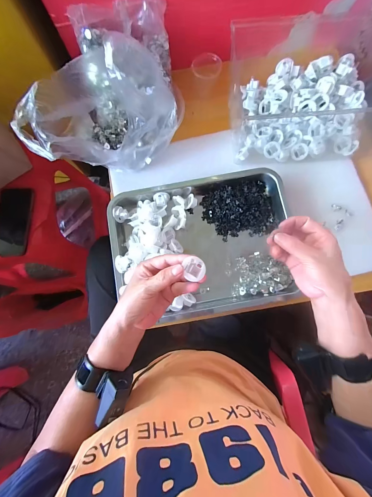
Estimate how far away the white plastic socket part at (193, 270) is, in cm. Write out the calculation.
Edge pixels: (193, 255), (193, 282)
Physical size: about 3.7 cm
Size in pixels = 282 - 255 = 27 px
Focal length: about 220 px
Depth = focal length * physical size / size in pixels = 220 * 3.7 / 27 = 30.1 cm
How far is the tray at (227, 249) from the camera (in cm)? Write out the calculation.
Edge pixels: (111, 247), (288, 216)
Physical size: about 37.8 cm
Size in pixels = sqrt((288 - 111)^2 + (247 - 216)^2) = 180 px
Depth = focal length * physical size / size in pixels = 220 * 37.8 / 180 = 46.2 cm
